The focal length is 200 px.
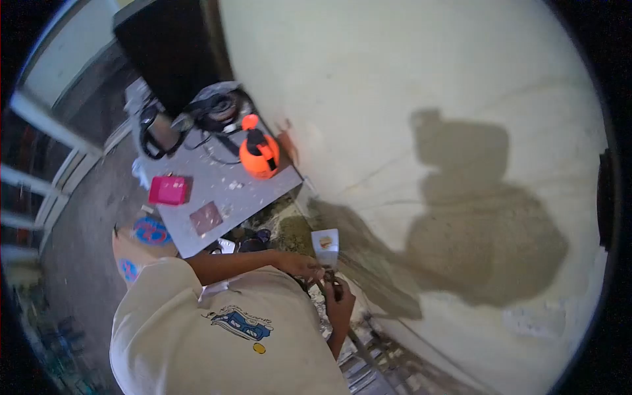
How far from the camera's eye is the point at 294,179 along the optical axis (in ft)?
2.711

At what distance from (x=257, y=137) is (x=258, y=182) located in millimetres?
289

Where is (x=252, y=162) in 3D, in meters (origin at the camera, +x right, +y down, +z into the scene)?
(-0.176, -0.124, 0.654)

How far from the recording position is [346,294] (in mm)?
417

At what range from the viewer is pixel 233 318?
0.195 meters

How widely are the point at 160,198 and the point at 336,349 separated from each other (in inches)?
34.05

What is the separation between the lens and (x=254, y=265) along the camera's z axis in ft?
1.335

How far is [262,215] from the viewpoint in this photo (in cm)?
140.1

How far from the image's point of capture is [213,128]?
0.790 m

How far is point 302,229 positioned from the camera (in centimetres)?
141.4

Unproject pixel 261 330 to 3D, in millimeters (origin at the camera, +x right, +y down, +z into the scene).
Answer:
(-51, 154, 199)

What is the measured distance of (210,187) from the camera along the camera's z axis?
76.9 cm

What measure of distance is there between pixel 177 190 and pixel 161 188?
0.356 ft

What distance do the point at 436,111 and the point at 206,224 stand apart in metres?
0.808

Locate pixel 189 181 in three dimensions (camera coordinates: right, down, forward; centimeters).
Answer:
(-47.8, -7.6, 73.7)

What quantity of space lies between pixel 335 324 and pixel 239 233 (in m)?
1.017

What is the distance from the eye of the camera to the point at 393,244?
0.450m
